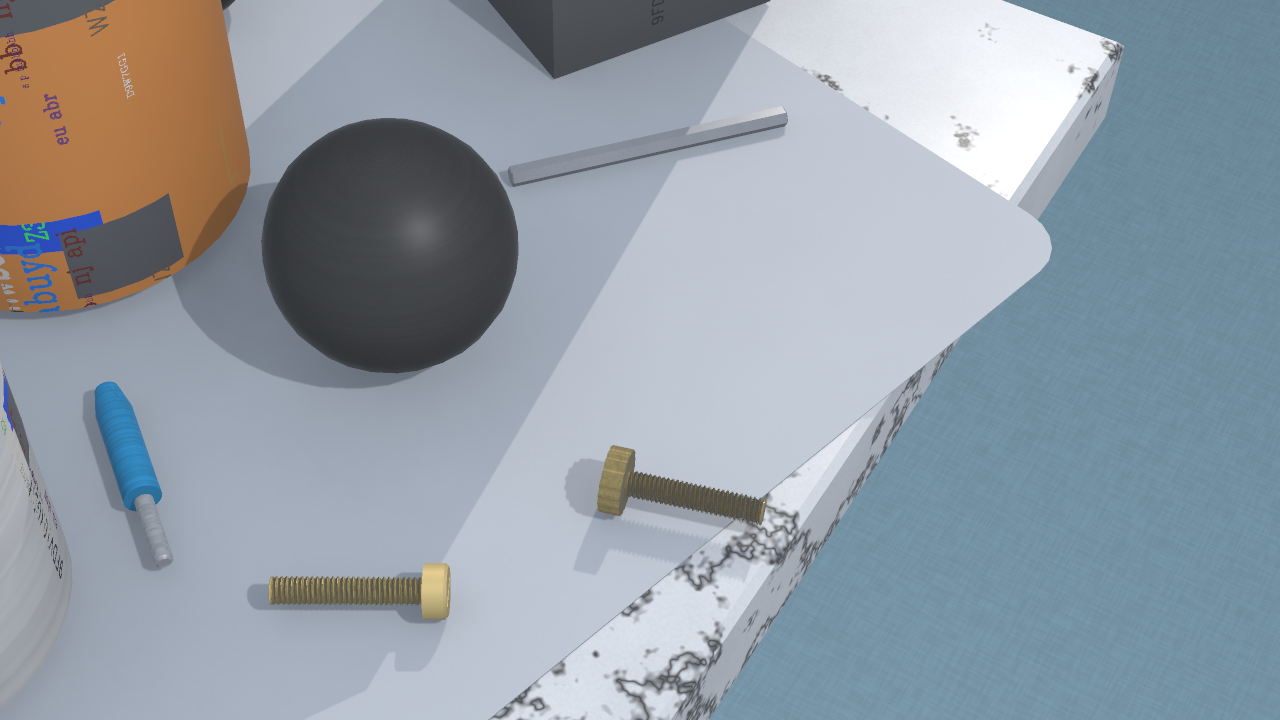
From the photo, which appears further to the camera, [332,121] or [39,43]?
[332,121]

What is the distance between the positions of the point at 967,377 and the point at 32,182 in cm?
126.3

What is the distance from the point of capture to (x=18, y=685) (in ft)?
1.16

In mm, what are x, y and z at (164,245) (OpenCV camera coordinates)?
(-109, -26, 420)

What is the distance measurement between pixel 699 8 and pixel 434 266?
0.490 ft

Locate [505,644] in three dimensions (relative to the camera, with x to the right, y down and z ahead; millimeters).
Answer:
(-27, 57, 370)

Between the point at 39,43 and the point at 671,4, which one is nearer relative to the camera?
the point at 39,43

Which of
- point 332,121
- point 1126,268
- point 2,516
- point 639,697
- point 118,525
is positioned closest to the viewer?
point 2,516

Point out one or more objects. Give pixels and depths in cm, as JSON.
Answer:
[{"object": "bolt", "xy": [370, 591], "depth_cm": 36.9}, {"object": "plug", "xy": [132, 466], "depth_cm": 38.8}]

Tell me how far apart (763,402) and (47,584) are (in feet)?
0.52

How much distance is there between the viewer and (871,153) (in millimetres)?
469

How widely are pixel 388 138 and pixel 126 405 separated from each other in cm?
8.3

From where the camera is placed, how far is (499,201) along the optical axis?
15.55 inches

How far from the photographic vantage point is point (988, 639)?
140.9 centimetres

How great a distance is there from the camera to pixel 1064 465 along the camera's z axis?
1522mm

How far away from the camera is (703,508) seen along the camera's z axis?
385 mm

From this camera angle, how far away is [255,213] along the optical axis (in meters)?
0.45

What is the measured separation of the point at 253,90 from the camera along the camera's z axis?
480mm
